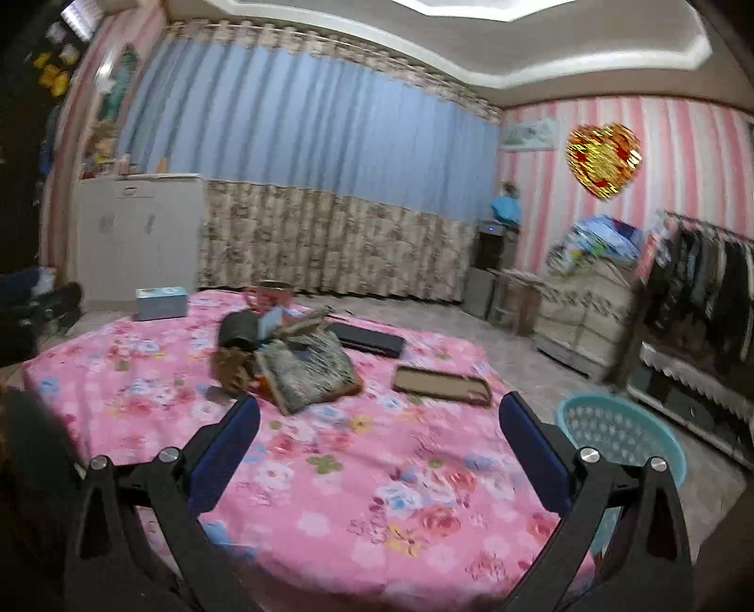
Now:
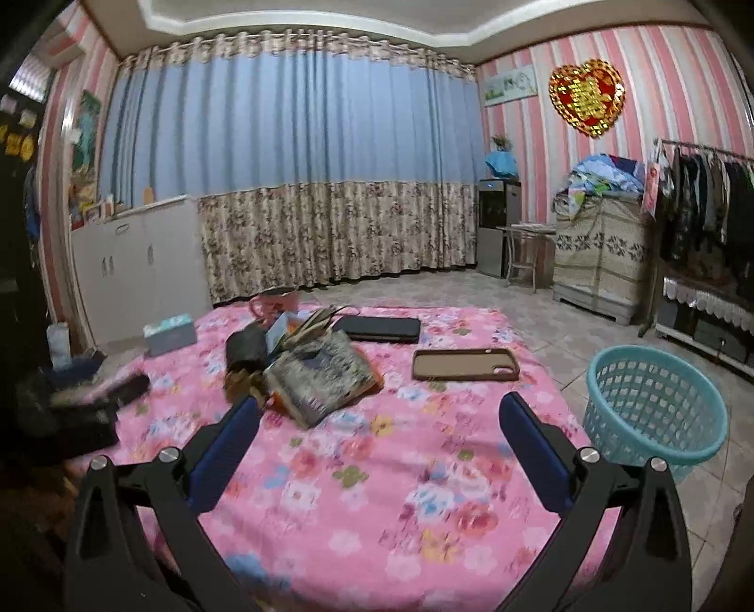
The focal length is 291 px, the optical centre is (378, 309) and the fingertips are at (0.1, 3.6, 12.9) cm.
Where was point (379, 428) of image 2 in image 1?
[357, 426]
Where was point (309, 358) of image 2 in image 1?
[299, 350]
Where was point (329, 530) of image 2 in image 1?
[300, 510]
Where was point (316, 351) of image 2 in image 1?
[307, 345]
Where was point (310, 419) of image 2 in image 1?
[292, 405]
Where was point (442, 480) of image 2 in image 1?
[412, 481]
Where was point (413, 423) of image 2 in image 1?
[390, 427]
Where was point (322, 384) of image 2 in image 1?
[308, 375]
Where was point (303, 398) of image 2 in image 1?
[289, 384]
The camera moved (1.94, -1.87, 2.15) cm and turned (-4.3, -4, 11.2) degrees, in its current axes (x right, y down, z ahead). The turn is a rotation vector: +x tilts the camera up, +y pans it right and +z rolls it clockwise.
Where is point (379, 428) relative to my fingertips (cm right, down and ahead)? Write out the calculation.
Match in image 1: (357, 426)
Lens distortion: small
Corrected for the turn = (357, 426) rotated by (4.3, 4, -11.2) degrees = (398, 401)
Shift in y = 401 - 428 = -27 px
Pixels from centre = 401 - 309 = 92 px
Depth = (focal length * move down - pixels from centre * move ahead) / shift = (291 * (-1.87) - 92 * 2.15) / (-27) = (-544.17 - 197.8) / (-27) = -741.97 / (-27) = 27.5 cm
Right of the camera ≈ 0.1 cm
Down from the camera ≈ 12.0 cm
From the fingertips = (right, down, depth) - fingertips = (0.1, 12.0, 27.5) - (0.1, 3.6, 12.9) = (0.0, 8.4, 14.6) cm
Between the fingers? no
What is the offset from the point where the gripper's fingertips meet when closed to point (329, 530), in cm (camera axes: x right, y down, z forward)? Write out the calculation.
Match in image 1: (300, 510)
Lens distortion: too large to triangulate
Depth ≈ 16.9 cm
Right of the camera ≈ -3.6 cm
Down from the camera ≈ 16.6 cm
From the fingertips = (right, down, depth) - fingertips = (-3.6, 16.6, 16.9) - (0.1, 3.6, 12.9) = (-3.7, 13.0, 4.0) cm
Between the fingers? no
